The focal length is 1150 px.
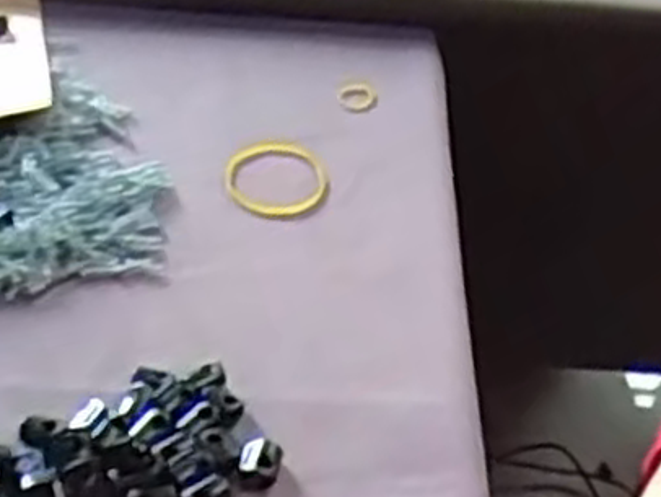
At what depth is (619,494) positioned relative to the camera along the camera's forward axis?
1.061 m

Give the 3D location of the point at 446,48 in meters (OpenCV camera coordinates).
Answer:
(0.065, -0.112, 0.639)

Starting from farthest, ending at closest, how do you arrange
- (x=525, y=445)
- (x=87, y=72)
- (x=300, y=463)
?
(x=525, y=445) > (x=87, y=72) > (x=300, y=463)

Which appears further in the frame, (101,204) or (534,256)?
(534,256)

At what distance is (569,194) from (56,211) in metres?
0.415

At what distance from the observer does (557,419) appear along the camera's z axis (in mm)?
1063

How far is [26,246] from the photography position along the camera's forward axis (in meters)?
0.457

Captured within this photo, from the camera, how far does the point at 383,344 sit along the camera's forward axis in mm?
432

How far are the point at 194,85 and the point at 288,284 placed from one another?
0.497ft

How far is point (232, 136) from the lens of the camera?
1.795 feet

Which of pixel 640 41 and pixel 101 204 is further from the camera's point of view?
pixel 640 41

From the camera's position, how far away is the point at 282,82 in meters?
0.580

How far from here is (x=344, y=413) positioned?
1.336ft

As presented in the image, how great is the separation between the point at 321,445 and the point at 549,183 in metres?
0.417

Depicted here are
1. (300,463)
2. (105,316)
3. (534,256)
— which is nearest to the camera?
(300,463)

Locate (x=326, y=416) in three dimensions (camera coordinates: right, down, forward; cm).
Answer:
(-0.1, 5.9, 40.5)

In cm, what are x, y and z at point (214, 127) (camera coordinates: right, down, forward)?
(-5.5, -5.7, 54.7)

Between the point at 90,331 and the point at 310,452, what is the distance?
100 millimetres

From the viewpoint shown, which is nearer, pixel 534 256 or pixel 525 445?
pixel 534 256

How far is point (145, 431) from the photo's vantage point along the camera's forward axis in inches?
15.26

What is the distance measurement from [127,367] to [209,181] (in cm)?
11.6

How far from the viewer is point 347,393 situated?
0.414 m

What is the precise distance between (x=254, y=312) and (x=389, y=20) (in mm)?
235
